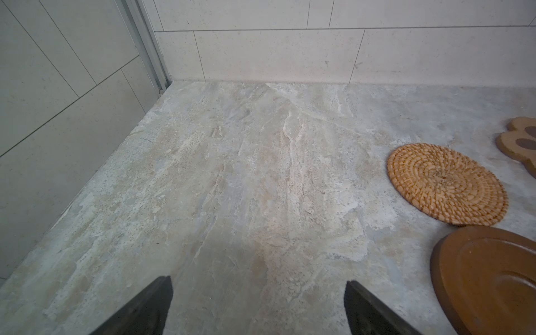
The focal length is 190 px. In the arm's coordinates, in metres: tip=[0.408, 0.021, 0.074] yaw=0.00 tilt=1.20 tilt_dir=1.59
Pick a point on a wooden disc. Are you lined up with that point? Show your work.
Wooden disc: at (471, 279)
Going straight down, the gripper lands at: (263, 311)
Gap right in the picture: about 0.160 m
Gap up in the picture: about 0.015 m
Picture right, in the arm's axes = (cos(yaw), sin(yaw)) = (cos(0.00), sin(0.00)) = (1.000, 0.000)
Picture up, in the arm's axes = (-sin(yaw), cos(yaw)) = (0.000, 1.000)
Move = gap right * picture right + gap up * picture up = 0.160 * (1.000, 0.000) + 0.015 * (0.000, 1.000) = (0.160, 0.015) m
Target = tip + move = (0.408, 0.021) + (0.160, 0.015) = (0.568, 0.036) m
Length of the move = sqrt(0.160^2 + 0.015^2) = 0.161 m
Lined up (within 0.02 m)? 0.161 >= 0.02, so no
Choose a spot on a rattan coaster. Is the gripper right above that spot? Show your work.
Rattan coaster: at (444, 183)
Going straight down, the gripper lands at: (263, 311)
Gap right in the picture: about 0.197 m
Gap up in the picture: about 0.104 m
Picture right, in the arm's axes = (cos(yaw), sin(yaw)) = (cos(0.00), sin(0.00)) = (1.000, 0.000)
Picture up, in the arm's axes = (-sin(yaw), cos(yaw)) = (0.000, 1.000)
Move = gap right * picture right + gap up * picture up = 0.197 * (1.000, 0.000) + 0.104 * (0.000, 1.000) = (0.197, 0.104) m
Target = tip + move = (0.408, 0.021) + (0.197, 0.104) = (0.605, 0.125) m
Length of the move = sqrt(0.197^2 + 0.104^2) = 0.223 m
Lined up (within 0.02 m)? 0.223 >= 0.02, so no
